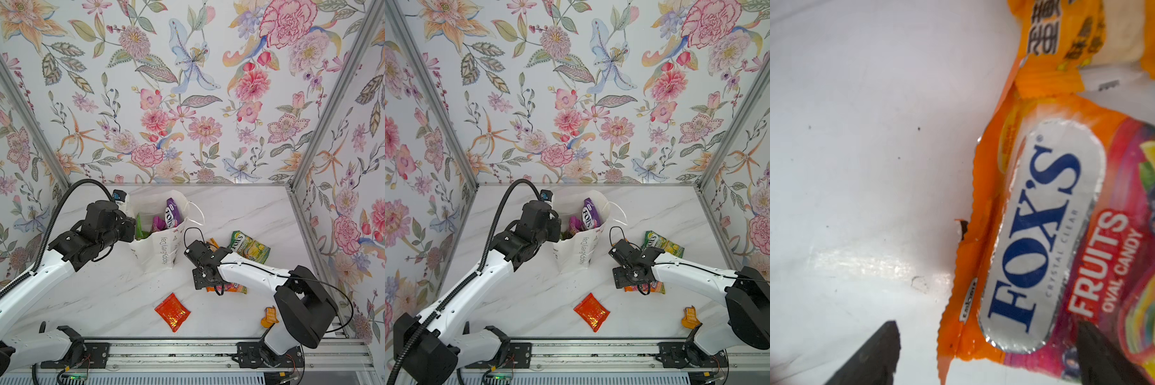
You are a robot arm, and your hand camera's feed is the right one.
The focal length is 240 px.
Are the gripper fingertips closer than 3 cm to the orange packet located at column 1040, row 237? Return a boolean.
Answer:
false
